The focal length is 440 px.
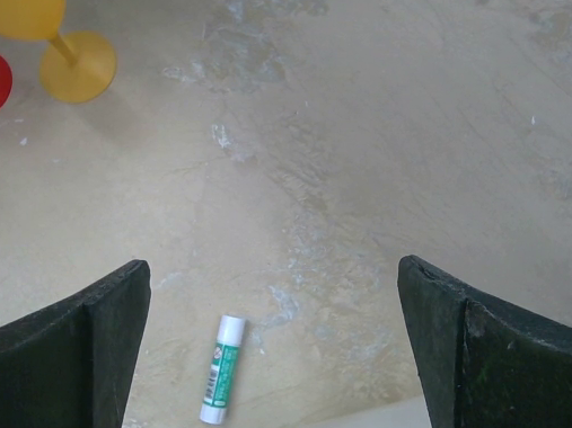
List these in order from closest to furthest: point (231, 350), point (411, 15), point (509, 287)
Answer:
1. point (231, 350)
2. point (509, 287)
3. point (411, 15)

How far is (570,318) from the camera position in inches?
14.67

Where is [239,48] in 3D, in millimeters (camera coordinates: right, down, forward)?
(-44, -158, 422)

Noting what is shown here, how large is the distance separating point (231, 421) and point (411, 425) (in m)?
0.183

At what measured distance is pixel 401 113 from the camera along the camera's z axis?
1.344 feet

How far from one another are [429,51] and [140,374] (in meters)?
0.390

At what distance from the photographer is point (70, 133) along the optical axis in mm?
401

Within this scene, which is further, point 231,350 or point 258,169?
point 258,169

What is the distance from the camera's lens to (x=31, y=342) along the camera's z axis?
8.0 cm

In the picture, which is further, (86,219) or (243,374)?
(86,219)

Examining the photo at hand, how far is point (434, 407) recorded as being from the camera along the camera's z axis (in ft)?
0.387

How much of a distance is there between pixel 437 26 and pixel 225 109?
0.722 ft

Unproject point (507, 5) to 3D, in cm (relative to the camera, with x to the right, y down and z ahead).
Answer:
(21.6, -20.4, 43.5)

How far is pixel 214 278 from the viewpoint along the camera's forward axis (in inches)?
14.78

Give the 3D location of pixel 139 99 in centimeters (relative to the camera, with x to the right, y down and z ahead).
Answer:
(-13.7, -10.7, 40.9)

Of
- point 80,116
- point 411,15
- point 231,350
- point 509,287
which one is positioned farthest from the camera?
point 411,15

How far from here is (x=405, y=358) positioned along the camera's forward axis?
14.32 inches

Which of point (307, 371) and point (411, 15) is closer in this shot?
point (307, 371)

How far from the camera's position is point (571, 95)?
1.364ft

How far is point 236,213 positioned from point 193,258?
0.176 feet

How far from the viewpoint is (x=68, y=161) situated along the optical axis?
1.298ft

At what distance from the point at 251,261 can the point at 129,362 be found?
0.827 ft

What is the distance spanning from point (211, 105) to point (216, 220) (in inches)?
4.29
